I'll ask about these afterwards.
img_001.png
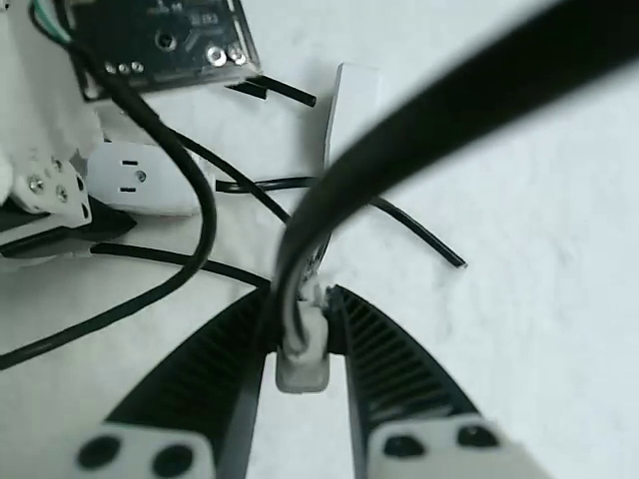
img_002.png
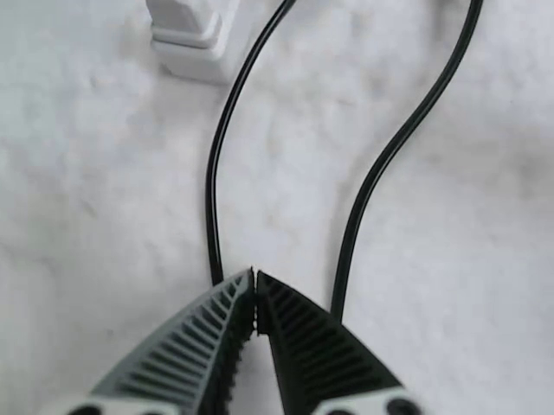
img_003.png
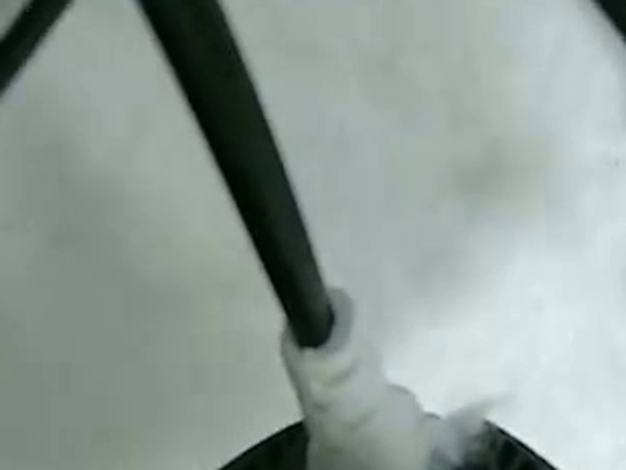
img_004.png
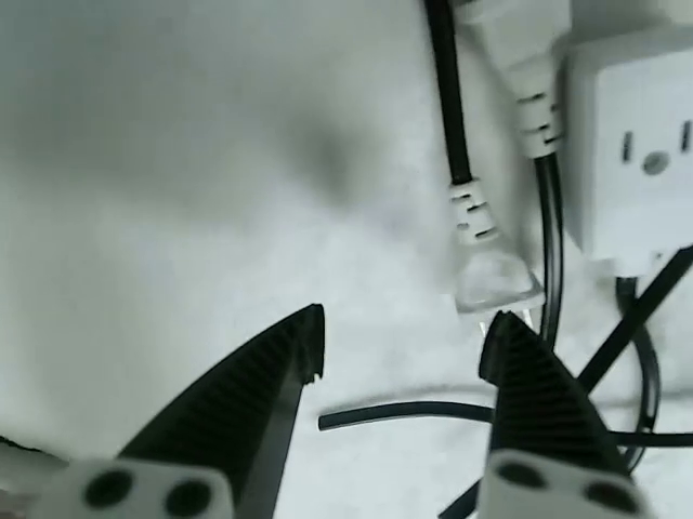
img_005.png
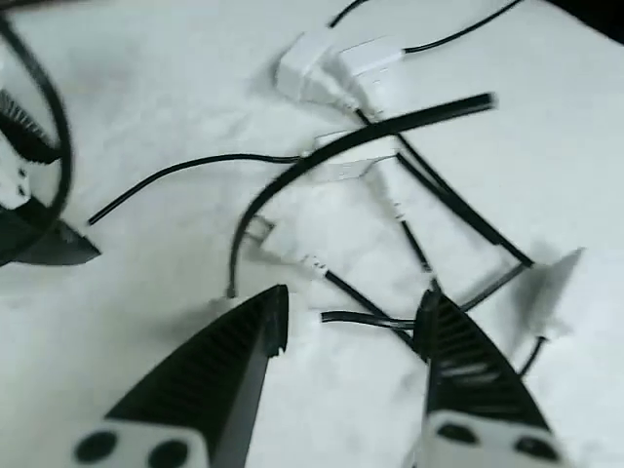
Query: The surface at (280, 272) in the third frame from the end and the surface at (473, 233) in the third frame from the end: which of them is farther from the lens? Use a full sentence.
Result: Depth comparison of the surface at (280, 272) in the third frame from the end and the surface at (473, 233) in the third frame from the end: the farther is the surface at (473, 233) in the third frame from the end.
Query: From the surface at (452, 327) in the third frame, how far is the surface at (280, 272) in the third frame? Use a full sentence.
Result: The Euclidean distance from the surface at (452, 327) in the third frame to the surface at (280, 272) in the third frame measures 2.1 in.
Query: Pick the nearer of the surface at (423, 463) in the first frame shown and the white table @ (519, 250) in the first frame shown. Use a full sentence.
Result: Of the white table @ (519, 250) in the first frame shown and the surface at (423, 463) in the first frame shown, the one nearer the lens is the surface at (423, 463) in the first frame shown.
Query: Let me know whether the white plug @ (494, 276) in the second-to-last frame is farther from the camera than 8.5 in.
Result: No
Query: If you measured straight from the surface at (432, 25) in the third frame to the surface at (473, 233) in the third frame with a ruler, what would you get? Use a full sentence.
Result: Measured point to point, the surface at (432, 25) in the third frame and the surface at (473, 233) in the third frame are 1.2 in apart.
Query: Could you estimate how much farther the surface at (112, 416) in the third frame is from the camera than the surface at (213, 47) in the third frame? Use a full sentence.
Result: Taking the surface at (213, 47) in the third frame as the reference, the surface at (112, 416) in the third frame is farther away by 2.8 in.
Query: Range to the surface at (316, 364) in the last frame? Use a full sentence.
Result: From the look of it, the surface at (316, 364) in the last frame is 8.9 in from the camera.
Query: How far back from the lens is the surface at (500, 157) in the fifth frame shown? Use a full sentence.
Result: The camera is separated from the surface at (500, 157) in the fifth frame shown by 11.6 in.
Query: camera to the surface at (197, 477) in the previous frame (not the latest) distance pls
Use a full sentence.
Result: Relative to the camera, the surface at (197, 477) in the previous frame (not the latest) sits at a depth of 2.9 in.
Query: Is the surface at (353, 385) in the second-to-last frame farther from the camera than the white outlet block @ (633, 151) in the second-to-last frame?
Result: Yes
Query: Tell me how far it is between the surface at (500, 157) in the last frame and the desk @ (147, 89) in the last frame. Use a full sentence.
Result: Taking depth into account, the surface at (500, 157) in the last frame and the desk @ (147, 89) in the last frame are 9.3 in apart.
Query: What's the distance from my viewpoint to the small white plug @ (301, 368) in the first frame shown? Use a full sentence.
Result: Relative to the camera, the small white plug @ (301, 368) in the first frame shown sits at a depth of 4.8 in.
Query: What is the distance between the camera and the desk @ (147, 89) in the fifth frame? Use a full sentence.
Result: The distance from the camera to the desk @ (147, 89) in the fifth frame is 11.2 in.
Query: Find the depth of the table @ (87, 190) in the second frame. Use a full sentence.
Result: The picture puts the table @ (87, 190) in the second frame at a depth of 6.3 in.
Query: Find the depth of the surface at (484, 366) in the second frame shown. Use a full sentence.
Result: Seen from the camera, the surface at (484, 366) in the second frame shown lies at a depth of 5.0 in.
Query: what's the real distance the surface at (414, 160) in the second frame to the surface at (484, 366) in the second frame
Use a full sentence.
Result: The estimated distance from the surface at (484, 366) in the second frame to the surface at (414, 160) in the second frame is 2.9 in.
